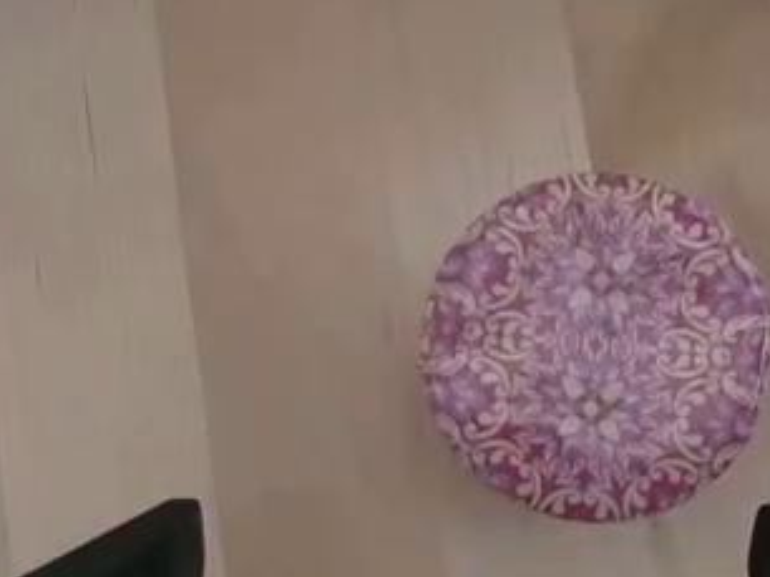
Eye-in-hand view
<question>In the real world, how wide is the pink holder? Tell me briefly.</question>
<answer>The pink holder is approximately 6.0cm in width.</answer>
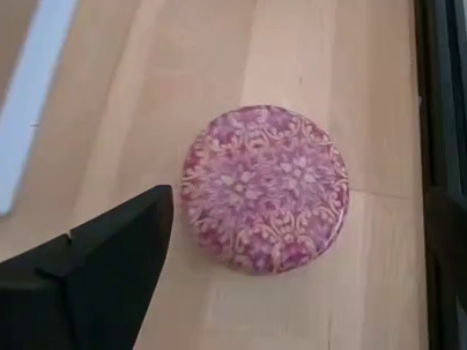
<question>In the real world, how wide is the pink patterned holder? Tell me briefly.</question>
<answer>The pink patterned holder is approximately 6.2cm in width.</answer>
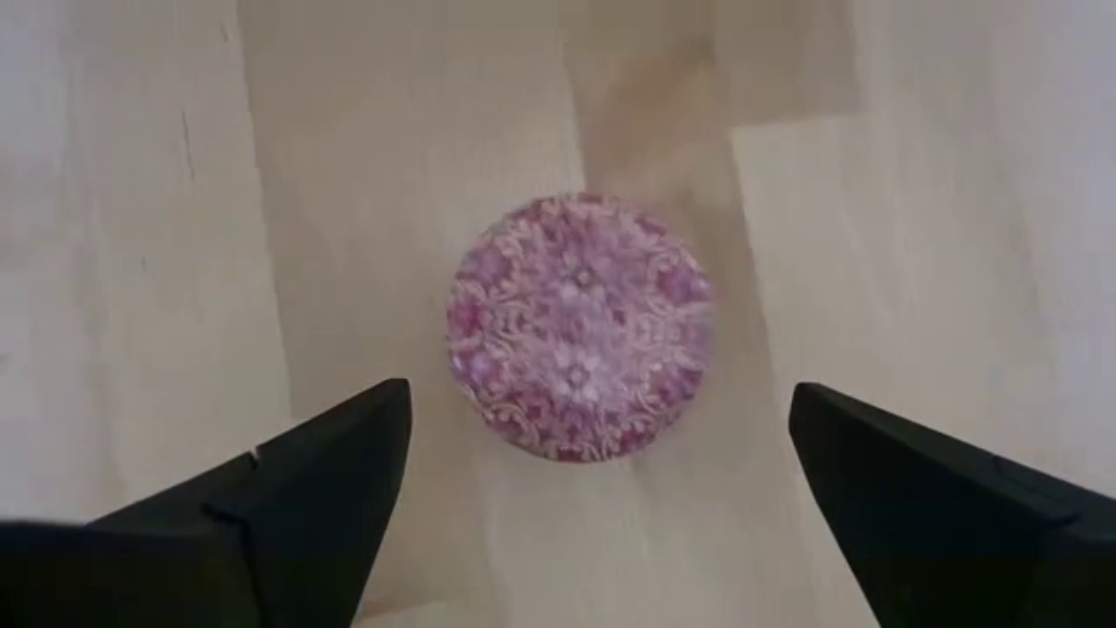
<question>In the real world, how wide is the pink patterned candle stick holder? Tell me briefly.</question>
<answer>The pink patterned candle stick holder is approximately 6.2cm in width.</answer>
